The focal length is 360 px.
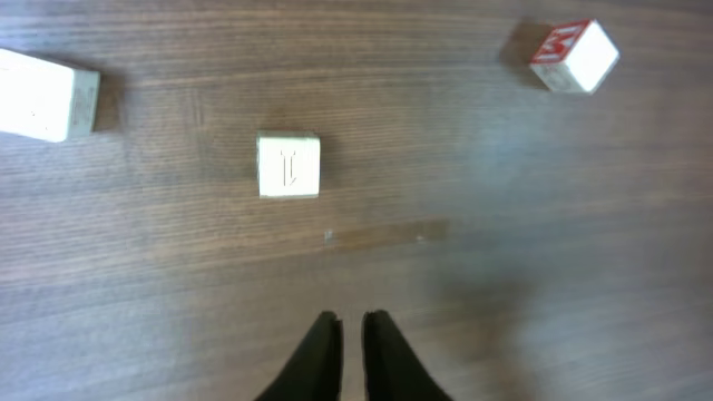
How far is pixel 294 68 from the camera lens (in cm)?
19.7

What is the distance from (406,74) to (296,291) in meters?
0.15

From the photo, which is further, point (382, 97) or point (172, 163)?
point (382, 97)

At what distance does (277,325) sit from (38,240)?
5.52 inches

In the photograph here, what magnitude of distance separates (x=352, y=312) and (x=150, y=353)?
12.9 centimetres

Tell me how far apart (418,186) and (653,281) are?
0.28 metres

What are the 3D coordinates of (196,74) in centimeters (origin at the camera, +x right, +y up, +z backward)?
(-8.2, 6.5, -18.4)

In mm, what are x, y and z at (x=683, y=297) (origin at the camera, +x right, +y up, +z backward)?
(332, -98, -364)

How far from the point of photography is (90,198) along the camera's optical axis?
18.7 centimetres

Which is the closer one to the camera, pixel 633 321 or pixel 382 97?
pixel 382 97

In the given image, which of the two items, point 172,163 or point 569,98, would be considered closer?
point 172,163

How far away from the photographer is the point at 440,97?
0.23 metres

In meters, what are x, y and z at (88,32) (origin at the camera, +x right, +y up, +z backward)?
(-0.125, 0.079, -0.167)

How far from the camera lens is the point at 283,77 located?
19.7 centimetres

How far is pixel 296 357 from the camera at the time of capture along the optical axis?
6.8 cm

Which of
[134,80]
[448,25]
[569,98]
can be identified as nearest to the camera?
[134,80]

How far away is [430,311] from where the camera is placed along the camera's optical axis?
0.27m

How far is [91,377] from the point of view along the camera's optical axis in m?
0.21

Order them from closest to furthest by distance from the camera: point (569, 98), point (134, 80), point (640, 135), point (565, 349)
1. point (134, 80)
2. point (569, 98)
3. point (640, 135)
4. point (565, 349)

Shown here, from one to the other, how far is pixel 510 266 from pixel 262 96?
0.22 m

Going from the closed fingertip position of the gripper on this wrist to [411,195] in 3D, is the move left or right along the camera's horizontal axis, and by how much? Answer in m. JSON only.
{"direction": "right", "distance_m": 0.037}

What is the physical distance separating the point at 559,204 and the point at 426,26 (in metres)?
0.17

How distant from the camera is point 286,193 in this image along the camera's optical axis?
187 mm

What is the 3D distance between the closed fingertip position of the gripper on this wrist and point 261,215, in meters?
0.14

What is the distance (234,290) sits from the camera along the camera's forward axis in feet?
0.73

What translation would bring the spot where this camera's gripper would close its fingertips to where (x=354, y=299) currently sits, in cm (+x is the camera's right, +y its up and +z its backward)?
(-0.1, -3.4, -15.6)

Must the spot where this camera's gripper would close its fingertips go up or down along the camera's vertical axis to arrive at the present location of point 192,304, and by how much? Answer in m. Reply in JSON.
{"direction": "down", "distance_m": 0.029}
